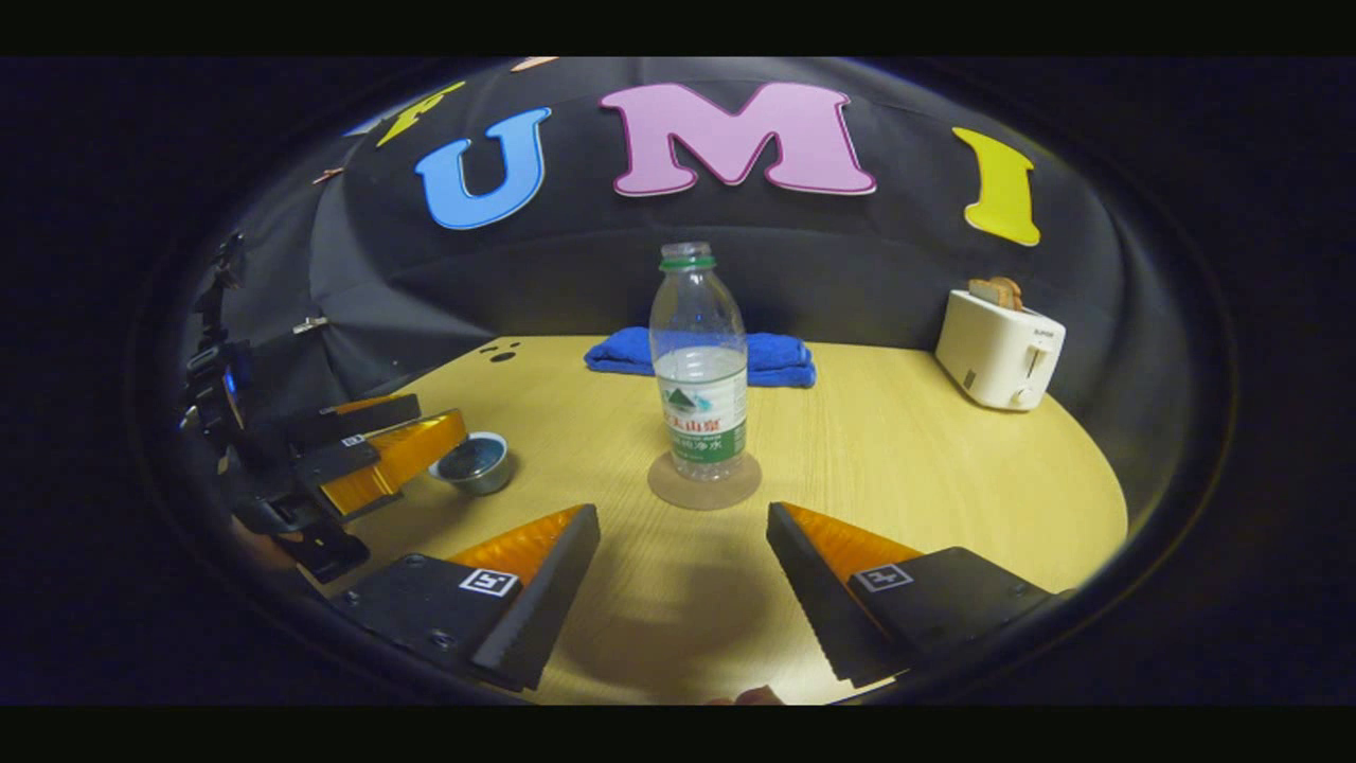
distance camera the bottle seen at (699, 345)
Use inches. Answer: About 7.6 in from the camera.
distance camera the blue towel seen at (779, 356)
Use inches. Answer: About 17.1 in from the camera.
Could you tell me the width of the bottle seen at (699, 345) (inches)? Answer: roughly 2.4 in
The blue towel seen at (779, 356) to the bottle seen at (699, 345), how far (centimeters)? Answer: Estimated: 27.7 cm.
